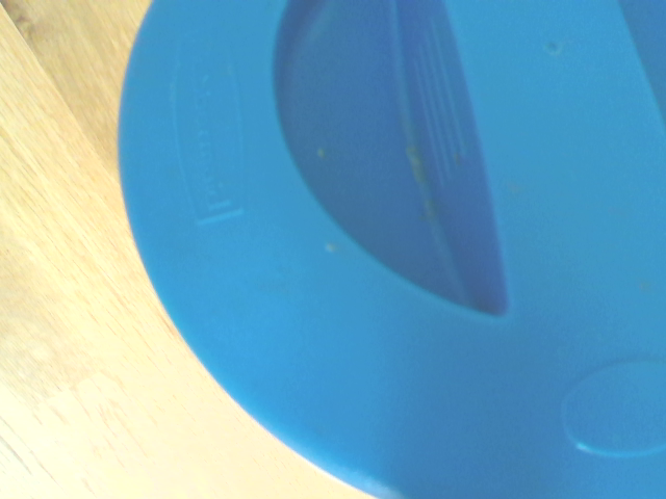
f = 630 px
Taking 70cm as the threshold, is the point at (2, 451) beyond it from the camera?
No.
